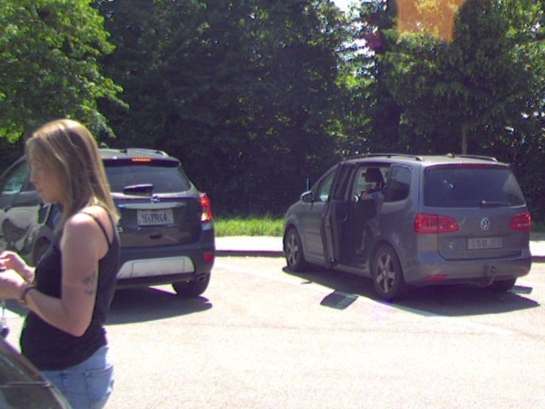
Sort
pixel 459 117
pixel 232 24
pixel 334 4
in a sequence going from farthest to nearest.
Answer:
1. pixel 232 24
2. pixel 334 4
3. pixel 459 117

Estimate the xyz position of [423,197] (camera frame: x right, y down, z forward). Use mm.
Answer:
(1643, -77, 8647)

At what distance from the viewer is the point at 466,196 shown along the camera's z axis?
9.16m

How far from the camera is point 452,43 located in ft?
57.0

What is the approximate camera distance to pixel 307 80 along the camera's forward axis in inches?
1086

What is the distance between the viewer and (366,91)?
88.1 feet

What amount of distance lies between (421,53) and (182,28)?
10.9m

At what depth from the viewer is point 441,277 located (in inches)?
338

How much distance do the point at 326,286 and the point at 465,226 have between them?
213 centimetres

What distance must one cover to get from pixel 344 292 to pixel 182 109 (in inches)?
689

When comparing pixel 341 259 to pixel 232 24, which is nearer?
pixel 341 259

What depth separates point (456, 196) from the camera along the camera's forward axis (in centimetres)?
924

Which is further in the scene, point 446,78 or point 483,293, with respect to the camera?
point 446,78

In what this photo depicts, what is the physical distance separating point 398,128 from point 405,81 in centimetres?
1088

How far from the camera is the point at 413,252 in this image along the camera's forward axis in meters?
8.71

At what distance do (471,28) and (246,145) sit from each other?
12.1m

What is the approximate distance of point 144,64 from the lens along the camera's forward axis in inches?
1059

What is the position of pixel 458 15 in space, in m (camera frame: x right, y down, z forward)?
(4.06, -3.96, 17.20)

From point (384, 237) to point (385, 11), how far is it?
20614 millimetres

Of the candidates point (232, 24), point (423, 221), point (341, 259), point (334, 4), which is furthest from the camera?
point (232, 24)

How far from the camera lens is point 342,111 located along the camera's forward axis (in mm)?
26892

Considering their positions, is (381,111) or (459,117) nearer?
(459,117)

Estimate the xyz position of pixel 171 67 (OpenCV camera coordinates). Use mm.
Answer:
(-3154, -4234, 26362)
